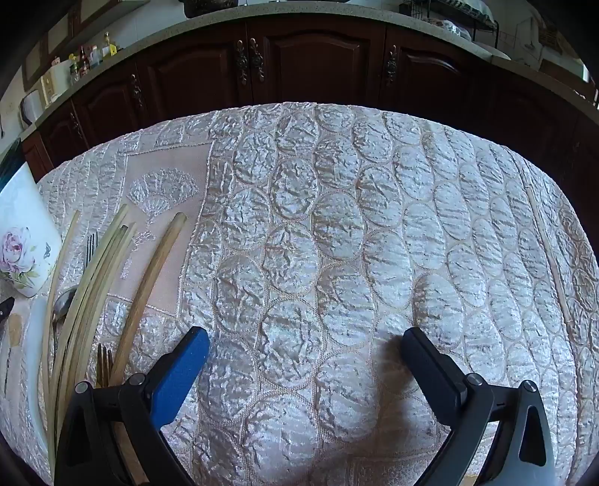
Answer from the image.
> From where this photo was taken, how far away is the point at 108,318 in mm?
about 105 millimeters
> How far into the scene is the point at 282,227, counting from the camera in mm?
about 136 millimeters
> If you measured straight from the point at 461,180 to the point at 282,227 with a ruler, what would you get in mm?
about 140 millimeters
